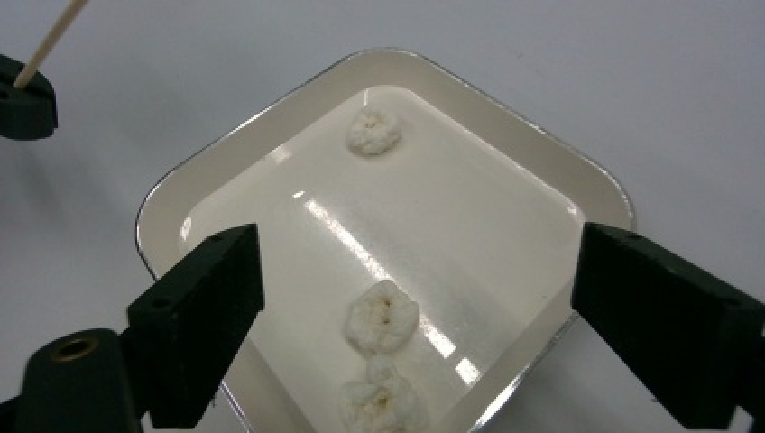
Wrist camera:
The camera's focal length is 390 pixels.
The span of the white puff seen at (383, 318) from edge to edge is 2 centimetres.
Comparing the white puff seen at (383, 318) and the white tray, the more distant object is the white tray.
